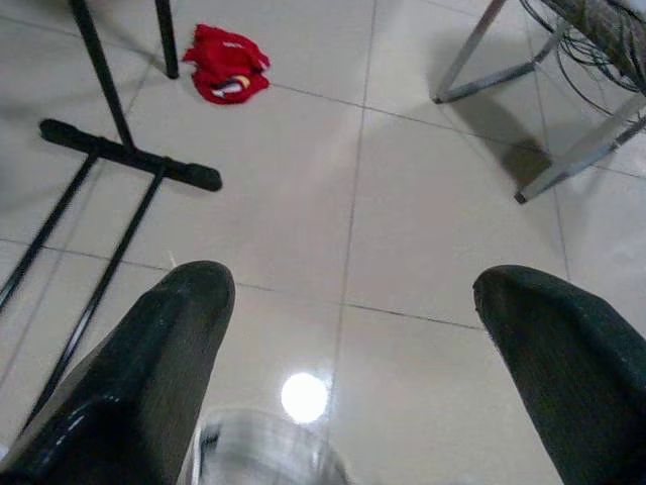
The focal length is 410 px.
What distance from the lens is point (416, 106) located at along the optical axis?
1127mm

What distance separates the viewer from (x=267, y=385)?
78.2cm

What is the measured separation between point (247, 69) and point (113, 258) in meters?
0.568

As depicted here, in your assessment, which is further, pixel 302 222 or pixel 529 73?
pixel 529 73

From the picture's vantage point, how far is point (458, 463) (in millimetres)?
787

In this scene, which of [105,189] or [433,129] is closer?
[105,189]

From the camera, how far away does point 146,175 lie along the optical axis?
89.3cm

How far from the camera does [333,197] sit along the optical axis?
0.964 meters

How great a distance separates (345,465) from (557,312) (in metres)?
0.781

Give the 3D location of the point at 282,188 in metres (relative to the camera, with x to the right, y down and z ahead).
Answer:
(-0.099, -0.128, 0.948)

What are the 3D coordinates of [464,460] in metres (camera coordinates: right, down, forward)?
(0.274, 0.422, 0.791)

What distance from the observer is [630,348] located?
63mm

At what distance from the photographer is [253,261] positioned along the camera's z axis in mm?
870

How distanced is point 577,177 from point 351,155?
25.62 inches

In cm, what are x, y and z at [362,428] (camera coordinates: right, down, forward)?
(7.3, 35.5, 78.1)

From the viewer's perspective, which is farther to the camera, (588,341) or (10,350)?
(10,350)

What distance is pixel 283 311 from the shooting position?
0.843 m

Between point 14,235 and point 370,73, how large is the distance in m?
0.941

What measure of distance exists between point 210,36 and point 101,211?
53.0 cm

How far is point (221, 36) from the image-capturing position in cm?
104.1

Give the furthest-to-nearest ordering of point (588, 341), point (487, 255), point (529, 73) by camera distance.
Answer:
1. point (529, 73)
2. point (487, 255)
3. point (588, 341)

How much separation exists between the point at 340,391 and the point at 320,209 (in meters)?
0.399

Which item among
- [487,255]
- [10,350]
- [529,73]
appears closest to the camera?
[10,350]
